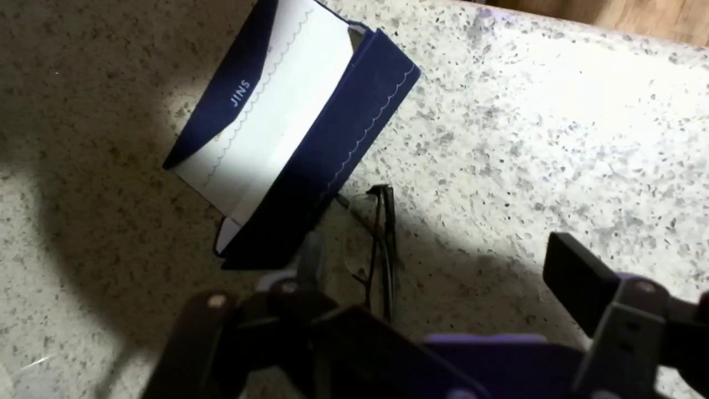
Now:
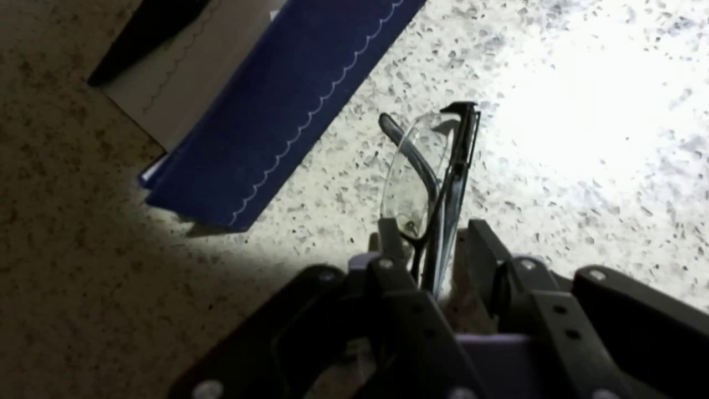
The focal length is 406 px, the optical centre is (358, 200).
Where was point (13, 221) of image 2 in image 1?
[118, 263]
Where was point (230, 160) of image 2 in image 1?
[271, 235]
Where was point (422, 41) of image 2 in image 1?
[397, 135]
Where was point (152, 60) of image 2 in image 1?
[206, 149]
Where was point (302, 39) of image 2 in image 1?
[312, 159]
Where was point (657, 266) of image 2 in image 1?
hidden
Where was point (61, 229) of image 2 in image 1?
[153, 269]
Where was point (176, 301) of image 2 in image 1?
hidden
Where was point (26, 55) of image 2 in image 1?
[114, 143]
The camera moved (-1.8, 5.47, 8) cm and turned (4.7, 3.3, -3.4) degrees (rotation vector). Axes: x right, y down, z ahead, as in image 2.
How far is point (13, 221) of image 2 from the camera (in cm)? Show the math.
Match in image 1: (118, 263)
Lens distortion: small
Without the rotation = (118, 263) rotated by (-4.7, -3.3, 3.4) degrees = (77, 285)
Shift in x = 77 - 13 = 64 px
Pixels from centre = 77 - 358 = -281 px
Depth = (focal length · move right - pixels from centre · move ahead) / shift = (406 · (-1.8) - (-281) · 8) / 64 = (-730.8 - (-2248)) / 64 = 1517.2 / 64 = 23.7 cm
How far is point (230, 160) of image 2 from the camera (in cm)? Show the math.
Match in image 1: (271, 235)
Lens distortion: small
Without the rotation = (271, 235) rotated by (-4.7, -3.3, 3.4) degrees = (242, 264)
Shift in y = 264 - 160 = 104 px
Pixels from centre = 264 - 200 = 64 px
Depth = (focal length · move down - pixels from centre · move ahead) / shift = (406 · 5.47 - 64 · 8) / 104 = (2220.82 - 512) / 104 = 1708.82 / 104 = 16.4 cm
